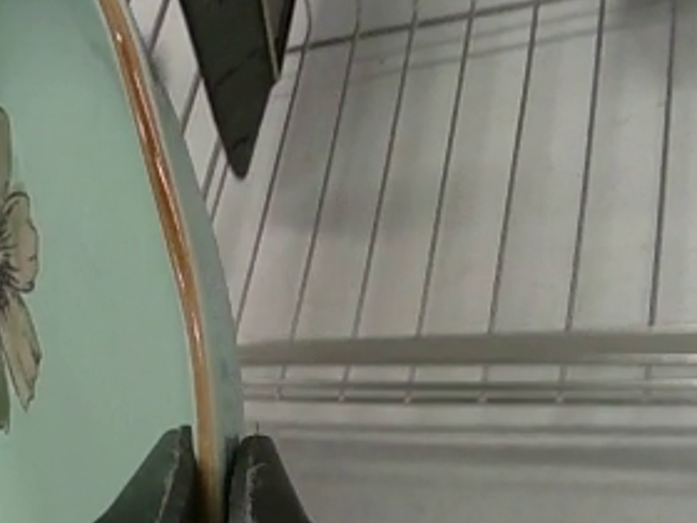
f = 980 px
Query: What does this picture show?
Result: A gripper holds the brown rim of a pale green plate with a flower design, with a wire rack over a pale surface beside it.
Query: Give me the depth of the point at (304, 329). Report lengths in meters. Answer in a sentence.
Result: The distance from the camera to the point at (304, 329) is 0.462 m.
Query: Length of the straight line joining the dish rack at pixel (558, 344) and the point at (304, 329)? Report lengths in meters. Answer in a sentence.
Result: The estimated distance from the point at (304, 329) to the dish rack at pixel (558, 344) is 0.198 m.
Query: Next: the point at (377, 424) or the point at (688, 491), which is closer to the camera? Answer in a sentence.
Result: Between the point at (377, 424) and the point at (688, 491), the lens is nearest to the point at (688, 491).
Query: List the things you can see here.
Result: A green plate, a wire rack, dark gripper fingers
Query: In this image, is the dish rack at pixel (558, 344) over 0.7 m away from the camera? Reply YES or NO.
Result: NO
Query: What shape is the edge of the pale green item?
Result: Its edge is curved.
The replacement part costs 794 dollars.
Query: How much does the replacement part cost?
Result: 794 dollars
